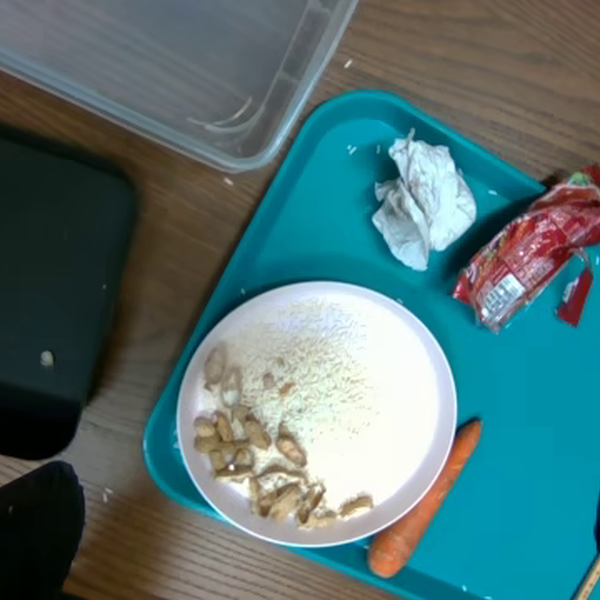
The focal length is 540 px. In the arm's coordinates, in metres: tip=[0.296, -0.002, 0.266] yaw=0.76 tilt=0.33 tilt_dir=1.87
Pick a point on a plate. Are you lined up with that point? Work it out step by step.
Plate: at (319, 309)
Where the gripper would land: (279, 292)
Error right in the image ≈ 0.026 m
Error up in the image ≈ -0.013 m
Image right, in the arm's axes = (cos(yaw), sin(yaw)) = (cos(0.76), sin(0.76)) = (0.725, 0.689)
Image up, in the arm's axes = (-sin(yaw), cos(yaw)) = (-0.689, 0.725)
Move = error right · image right + error up · image up = 0.026 · (0.725, 0.689) + (-0.013) · (-0.689, 0.725) = (0.028, 0.008) m
New position = tip + move = (0.296, -0.002) + (0.028, 0.008) = (0.324, 0.006) m
Distance to move = √(0.028² + 0.008²) = 0.029 m
Lined up (within 0.02 m)? 0.029 ≥ 0.02, so no
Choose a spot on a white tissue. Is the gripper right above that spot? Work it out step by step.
White tissue: at (427, 214)
Where the gripper would land: (279, 292)
Error right in the image ≈ 0.087 m
Error up in the image ≈ 0.050 m
Image right, in the arm's axes = (cos(yaw), sin(yaw)) = (cos(0.76), sin(0.76)) = (0.725, 0.689)
Image up, in the arm's axes = (-sin(yaw), cos(yaw)) = (-0.689, 0.725)
Move = error right · image right + error up · image up = 0.087 · (0.725, 0.689) + 0.050 · (-0.689, 0.725) = (0.029, 0.096) m
New position = tip + move = (0.296, -0.002) + (0.029, 0.096) = (0.325, 0.094) m
Distance to move = √(0.029² + 0.096²) = 0.100 m
Lined up (within 0.02 m)? 0.100 ≥ 0.02, so no
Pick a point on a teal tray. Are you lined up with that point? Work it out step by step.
Teal tray: at (575, 392)
Where the gripper would land: (279, 292)
Error right in the image ≈ 0.218 m
Error up in the image ≈ -0.079 m
Image right, in the arm's axes = (cos(yaw), sin(yaw)) = (cos(0.76), sin(0.76)) = (0.725, 0.689)
Image up, in the arm's axes = (-sin(yaw), cos(yaw)) = (-0.689, 0.725)
Move = error right · image right + error up · image up = 0.218 · (0.725, 0.689) + (-0.079) · (-0.689, 0.725) = (0.212, 0.093) m
New position = tip + move = (0.296, -0.002) + (0.212, 0.093) = (0.508, 0.091) m
Distance to move = √(0.212² + 0.093²) = 0.232 m
Lined up (within 0.02 m)? 0.232 ≥ 0.02, so no
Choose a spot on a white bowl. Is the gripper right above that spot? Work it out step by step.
White bowl: at (412, 359)
Where the gripper would land: (279, 292)
Error right in the image ≈ 0.090 m
Error up in the image ≈ -0.048 m
Image right, in the arm's axes = (cos(yaw), sin(yaw)) = (cos(0.76), sin(0.76)) = (0.725, 0.689)
Image up, in the arm's axes = (-sin(yaw), cos(yaw)) = (-0.689, 0.725)
Move = error right · image right + error up · image up = 0.090 · (0.725, 0.689) + (-0.048) · (-0.689, 0.725) = (0.098, 0.027) m
New position = tip + move = (0.296, -0.002) + (0.098, 0.027) = (0.394, 0.025) m
Distance to move = √(0.098² + 0.027²) = 0.102 m
Lined up (within 0.02 m)? 0.102 ≥ 0.02, so no
